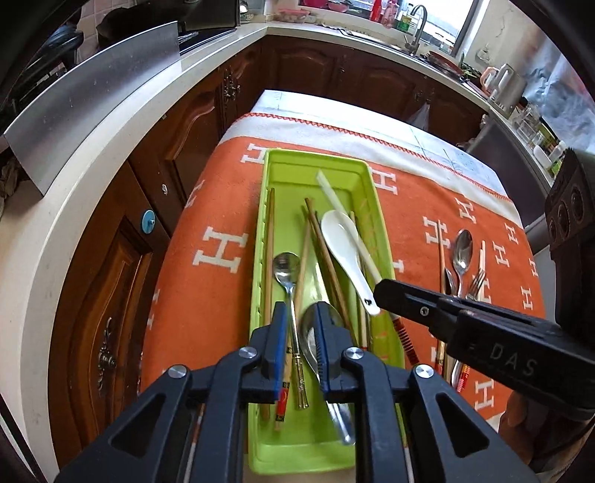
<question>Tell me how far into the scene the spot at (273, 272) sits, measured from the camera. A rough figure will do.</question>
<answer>21 centimeters.</answer>
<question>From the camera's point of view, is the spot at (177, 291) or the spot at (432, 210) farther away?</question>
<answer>The spot at (432, 210).</answer>
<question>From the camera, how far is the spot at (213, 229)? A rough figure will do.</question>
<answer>23 centimeters.</answer>
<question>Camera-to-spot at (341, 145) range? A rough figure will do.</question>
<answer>33 centimeters.</answer>
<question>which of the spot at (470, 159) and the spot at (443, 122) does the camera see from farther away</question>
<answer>The spot at (443, 122).</answer>
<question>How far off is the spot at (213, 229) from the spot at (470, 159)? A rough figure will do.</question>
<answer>62 centimeters.</answer>
